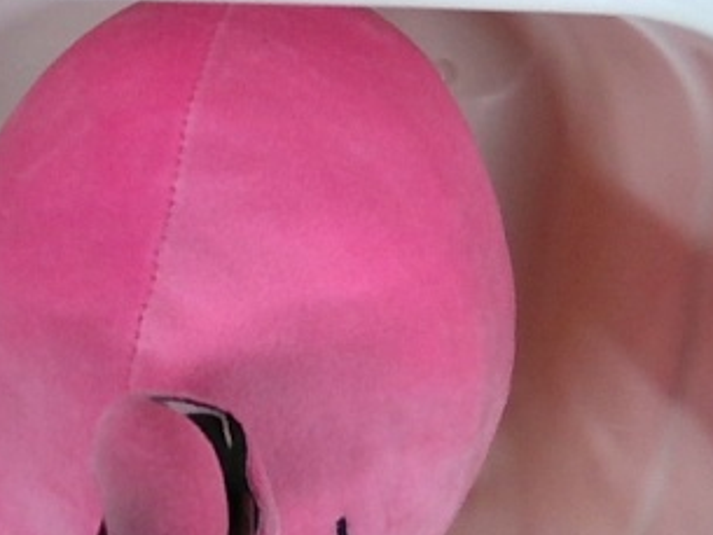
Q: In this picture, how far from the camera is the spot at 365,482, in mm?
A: Roughly 172 millimetres.
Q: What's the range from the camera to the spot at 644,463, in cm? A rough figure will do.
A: Roughly 24 centimetres.
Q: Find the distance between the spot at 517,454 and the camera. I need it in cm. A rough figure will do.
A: Roughly 32 centimetres.
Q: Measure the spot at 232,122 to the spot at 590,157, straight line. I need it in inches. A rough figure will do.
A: Roughly 6 inches.
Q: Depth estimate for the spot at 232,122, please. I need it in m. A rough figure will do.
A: Roughly 0.18 metres.
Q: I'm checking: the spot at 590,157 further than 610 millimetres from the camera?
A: No.
